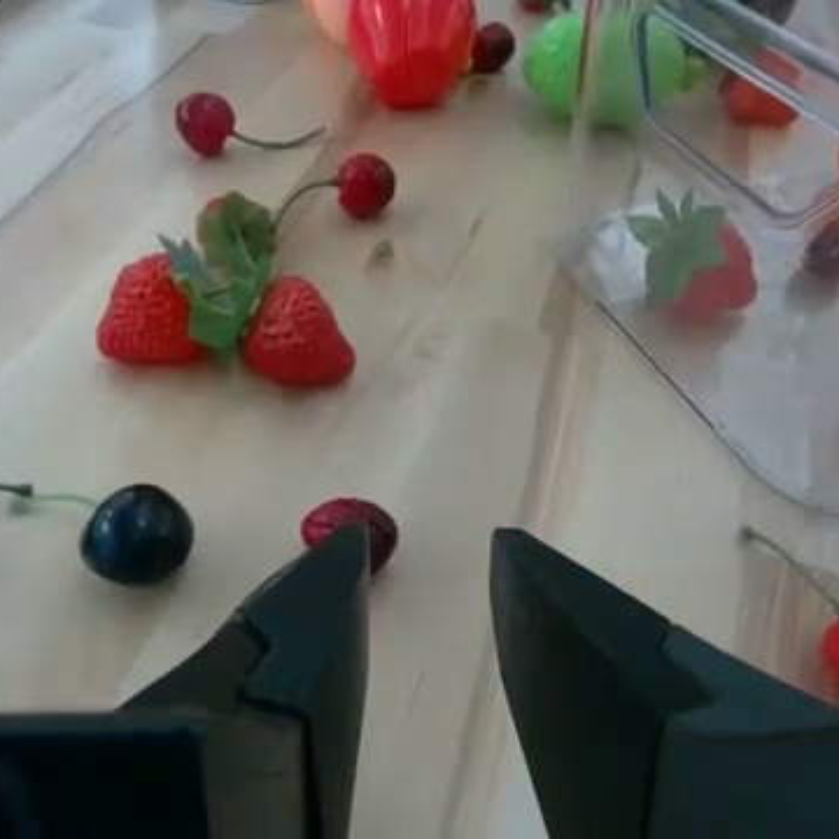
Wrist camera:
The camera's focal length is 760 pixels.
Q: For the dark cherry at (140, 532) to have a smaller x coordinate than the strawberry at (297, 350), which way must the x-axis increase across the image: left or right?
A: right
Q: Coming at the strawberry at (297, 350) from the same side as the dark cherry at (140, 532): is that the left or right in the camera image?
A: left
